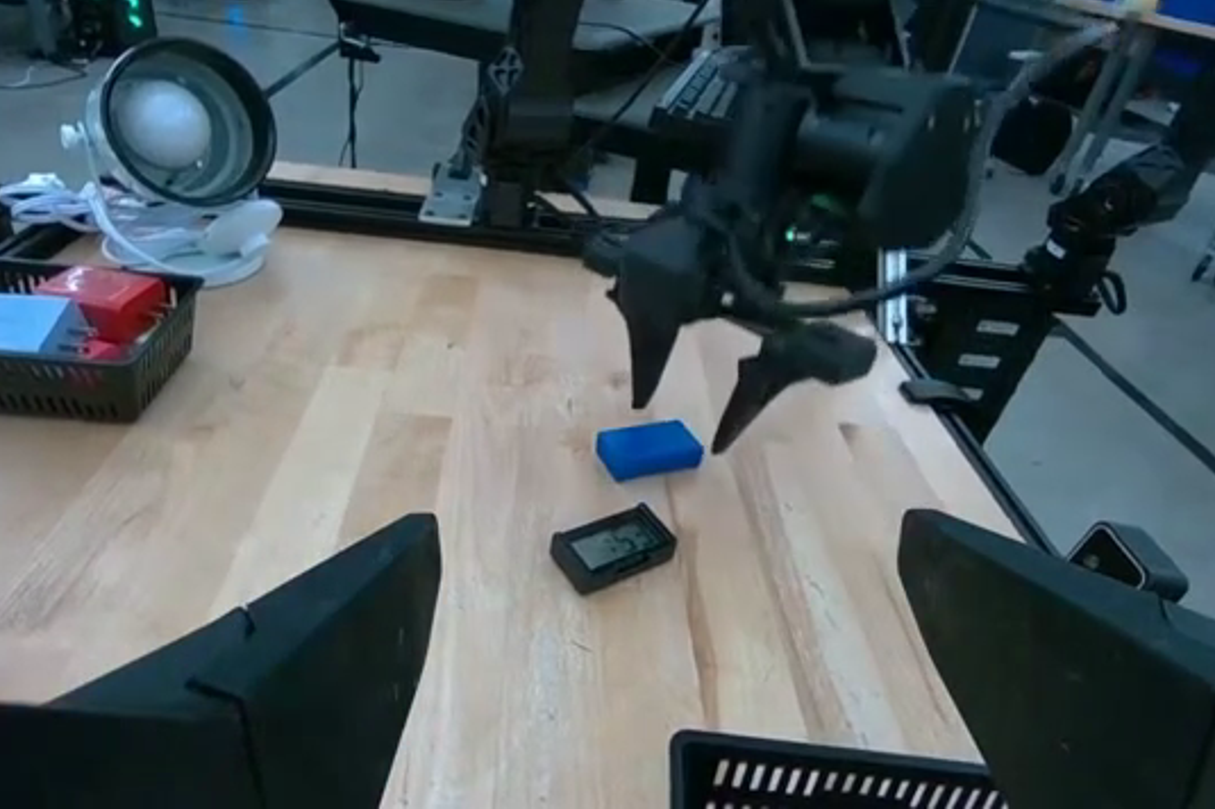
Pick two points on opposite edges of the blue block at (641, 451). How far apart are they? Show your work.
Actual span ≈ 6.7 cm
Edges: (599, 458), (698, 442)
Span in pixels = √((698 - 599)² + (458 - 442)²) = 100 px
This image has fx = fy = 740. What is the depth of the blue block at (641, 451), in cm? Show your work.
Distance = focal length · actual span / span in pixels = 740 · 6.7 / 100 = 49.6 cm
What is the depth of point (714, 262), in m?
0.355
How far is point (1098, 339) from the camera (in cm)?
273.6
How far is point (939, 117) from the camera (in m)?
0.303
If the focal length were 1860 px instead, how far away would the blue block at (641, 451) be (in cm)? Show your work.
Distance = focal length · actual span / span in pixels = 1860 · 6.7 / 100 = 124.6 cm
